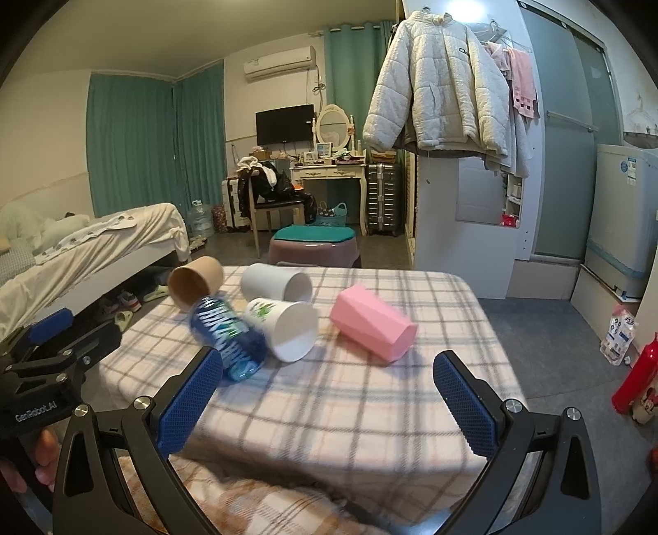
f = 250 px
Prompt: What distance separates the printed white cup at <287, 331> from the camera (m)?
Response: roughly 0.278 m

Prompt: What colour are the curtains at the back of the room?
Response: The curtains are teal green.

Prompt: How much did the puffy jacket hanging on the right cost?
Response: I can't tell what the jacket cost just from looking at it.

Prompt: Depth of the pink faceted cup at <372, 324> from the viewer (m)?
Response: roughly 0.278 m

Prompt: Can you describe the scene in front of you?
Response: I'm looking at a lived-in room with a cloth-covered table in the foreground that has several cups and a plastic bottle on it. Behind it are a bed, a desk with a mirror, a dark screen and some suitcases. A puffy jacket and other clothes hang on the right.

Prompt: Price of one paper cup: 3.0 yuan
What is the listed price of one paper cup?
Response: 3.0 yuan

